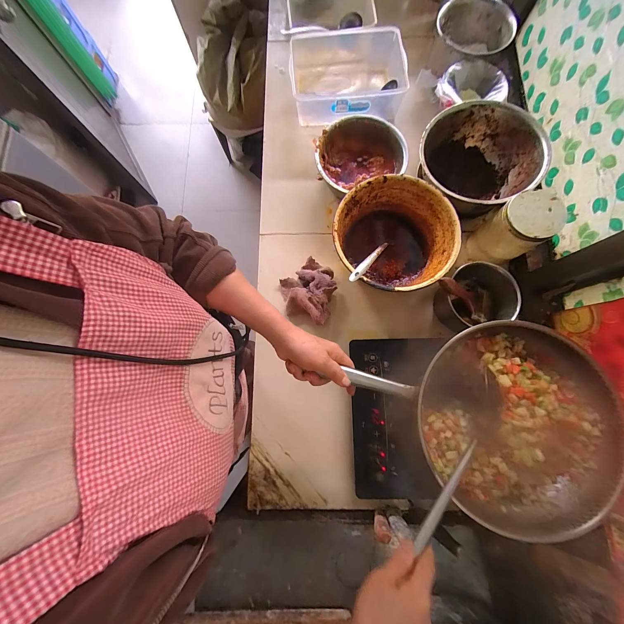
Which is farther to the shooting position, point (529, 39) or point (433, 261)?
point (529, 39)

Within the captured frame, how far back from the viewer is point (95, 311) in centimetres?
22.0

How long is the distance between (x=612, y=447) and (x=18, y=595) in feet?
2.402

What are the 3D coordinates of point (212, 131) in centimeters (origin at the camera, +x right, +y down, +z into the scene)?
(-59.1, -107.5, 163.0)

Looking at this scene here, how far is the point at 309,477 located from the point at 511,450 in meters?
0.374

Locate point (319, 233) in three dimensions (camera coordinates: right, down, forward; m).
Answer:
(0.018, -0.196, 0.686)

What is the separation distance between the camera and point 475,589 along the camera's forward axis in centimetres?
51.4

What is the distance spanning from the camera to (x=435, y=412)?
0.510 m

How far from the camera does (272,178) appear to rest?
71.5cm

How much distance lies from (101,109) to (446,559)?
2.593 m

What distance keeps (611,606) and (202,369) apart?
738mm

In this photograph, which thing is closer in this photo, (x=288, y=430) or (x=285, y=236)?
(x=288, y=430)

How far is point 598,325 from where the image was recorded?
0.495 m

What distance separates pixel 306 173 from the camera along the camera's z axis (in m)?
0.720

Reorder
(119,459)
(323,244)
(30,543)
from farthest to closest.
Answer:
(323,244) > (119,459) > (30,543)

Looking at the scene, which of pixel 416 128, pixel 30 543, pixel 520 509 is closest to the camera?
pixel 30 543

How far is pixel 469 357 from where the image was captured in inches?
20.31

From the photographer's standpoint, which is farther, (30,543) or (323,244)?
(323,244)

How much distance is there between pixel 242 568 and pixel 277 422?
0.868 ft

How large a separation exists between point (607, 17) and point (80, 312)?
0.935 meters

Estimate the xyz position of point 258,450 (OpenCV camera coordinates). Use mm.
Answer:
(-115, 295, 584)

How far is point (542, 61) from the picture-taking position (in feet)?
2.118

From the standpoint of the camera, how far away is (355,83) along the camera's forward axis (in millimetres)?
780
